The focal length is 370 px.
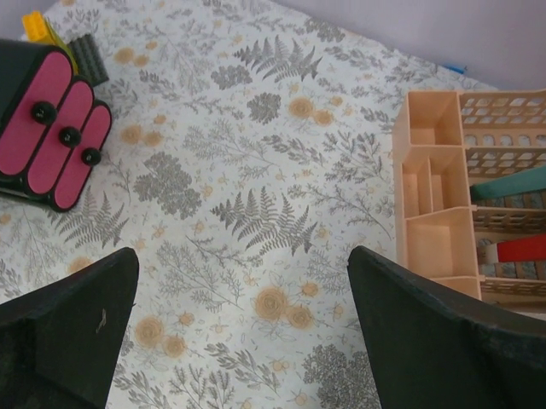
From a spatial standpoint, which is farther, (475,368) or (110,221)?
(110,221)

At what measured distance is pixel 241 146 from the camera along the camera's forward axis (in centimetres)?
58.9

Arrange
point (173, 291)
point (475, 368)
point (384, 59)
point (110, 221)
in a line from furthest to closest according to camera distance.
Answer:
point (384, 59), point (110, 221), point (173, 291), point (475, 368)

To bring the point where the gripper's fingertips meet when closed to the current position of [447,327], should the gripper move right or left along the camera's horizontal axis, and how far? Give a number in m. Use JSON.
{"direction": "right", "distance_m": 0.049}

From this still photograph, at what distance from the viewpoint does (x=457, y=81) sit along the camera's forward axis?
1.984ft

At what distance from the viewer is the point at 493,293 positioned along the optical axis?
445 mm

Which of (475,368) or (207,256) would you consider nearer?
(475,368)

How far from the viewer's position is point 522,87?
0.587 m

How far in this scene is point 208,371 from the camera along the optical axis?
0.470m

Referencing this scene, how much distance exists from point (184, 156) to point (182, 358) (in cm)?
30.5

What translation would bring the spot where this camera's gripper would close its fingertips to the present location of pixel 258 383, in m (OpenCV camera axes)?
(-0.007, 0.207, 0.313)

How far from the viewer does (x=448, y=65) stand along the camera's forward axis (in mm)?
620

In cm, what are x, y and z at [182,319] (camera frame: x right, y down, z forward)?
(-12.5, 15.9, 49.6)

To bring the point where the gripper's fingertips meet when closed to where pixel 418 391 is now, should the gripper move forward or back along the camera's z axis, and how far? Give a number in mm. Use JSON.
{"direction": "back", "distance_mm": 56}

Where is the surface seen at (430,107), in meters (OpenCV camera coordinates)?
(0.215, -0.133, 0.524)

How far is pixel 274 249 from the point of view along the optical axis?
52.4 centimetres

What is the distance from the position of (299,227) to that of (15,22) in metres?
0.751

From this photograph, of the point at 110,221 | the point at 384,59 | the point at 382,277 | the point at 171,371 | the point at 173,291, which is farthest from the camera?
the point at 384,59

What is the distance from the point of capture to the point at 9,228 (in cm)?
56.5

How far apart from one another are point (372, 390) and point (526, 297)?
207 mm

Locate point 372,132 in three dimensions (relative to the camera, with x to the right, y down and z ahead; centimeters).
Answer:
(15.2, -11.1, 58.3)

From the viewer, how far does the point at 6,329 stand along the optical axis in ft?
0.213

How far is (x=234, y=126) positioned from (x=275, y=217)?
0.174 m

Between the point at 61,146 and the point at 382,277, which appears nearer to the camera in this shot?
the point at 382,277

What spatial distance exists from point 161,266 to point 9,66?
325 millimetres

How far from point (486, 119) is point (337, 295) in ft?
1.078

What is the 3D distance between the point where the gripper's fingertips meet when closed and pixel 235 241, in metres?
0.388
